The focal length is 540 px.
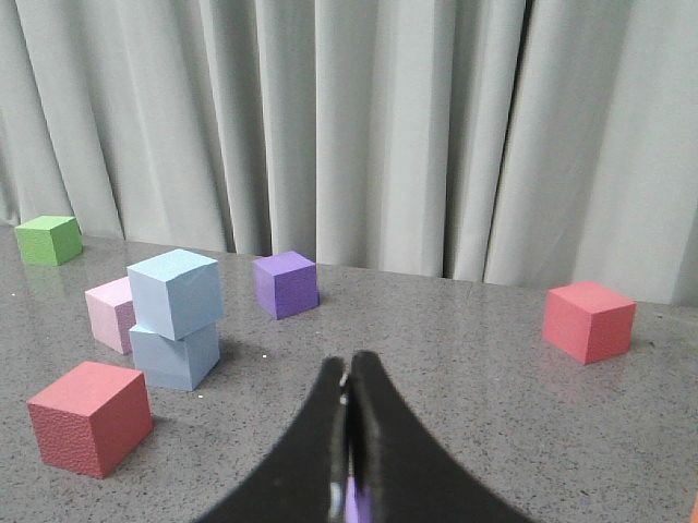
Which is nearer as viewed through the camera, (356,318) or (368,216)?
(356,318)

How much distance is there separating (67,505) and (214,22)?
1.996 feet

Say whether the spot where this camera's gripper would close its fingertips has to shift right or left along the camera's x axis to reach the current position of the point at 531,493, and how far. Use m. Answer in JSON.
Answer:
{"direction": "right", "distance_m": 0.135}

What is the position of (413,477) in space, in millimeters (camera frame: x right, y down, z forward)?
(9, 29, 69)

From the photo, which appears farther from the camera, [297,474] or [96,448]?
[96,448]

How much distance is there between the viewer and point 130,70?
79.9cm

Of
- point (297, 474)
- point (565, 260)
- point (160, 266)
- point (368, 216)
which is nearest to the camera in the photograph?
point (297, 474)

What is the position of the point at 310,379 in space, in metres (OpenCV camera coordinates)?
(-0.036, 0.132, 0.543)

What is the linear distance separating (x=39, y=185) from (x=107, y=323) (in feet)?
1.630

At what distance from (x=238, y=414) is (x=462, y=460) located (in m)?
0.202

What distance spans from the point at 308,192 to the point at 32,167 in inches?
19.67

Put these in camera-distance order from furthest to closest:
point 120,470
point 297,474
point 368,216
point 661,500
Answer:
point 368,216
point 120,470
point 661,500
point 297,474

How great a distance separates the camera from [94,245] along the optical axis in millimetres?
912

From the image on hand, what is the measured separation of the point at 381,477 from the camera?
70mm

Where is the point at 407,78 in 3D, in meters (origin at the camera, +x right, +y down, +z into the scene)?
(0.080, -0.220, 0.696)

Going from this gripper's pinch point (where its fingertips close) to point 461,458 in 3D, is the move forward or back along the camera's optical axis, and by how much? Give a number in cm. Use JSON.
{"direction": "forward", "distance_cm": 32.0}

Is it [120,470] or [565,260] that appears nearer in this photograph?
[120,470]

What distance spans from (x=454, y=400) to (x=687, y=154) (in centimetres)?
40.5

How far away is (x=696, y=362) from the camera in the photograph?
0.561m

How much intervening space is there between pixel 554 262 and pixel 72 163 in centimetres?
77.9

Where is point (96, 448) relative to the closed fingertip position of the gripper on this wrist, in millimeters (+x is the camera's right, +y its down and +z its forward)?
(-192, 120, 295)

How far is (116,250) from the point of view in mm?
894

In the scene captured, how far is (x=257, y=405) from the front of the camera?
50.5 centimetres

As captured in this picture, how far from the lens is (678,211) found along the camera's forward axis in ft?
2.135

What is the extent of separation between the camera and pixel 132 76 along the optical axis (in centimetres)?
80.1

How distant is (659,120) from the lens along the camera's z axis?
637mm

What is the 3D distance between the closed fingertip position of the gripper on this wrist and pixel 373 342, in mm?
496
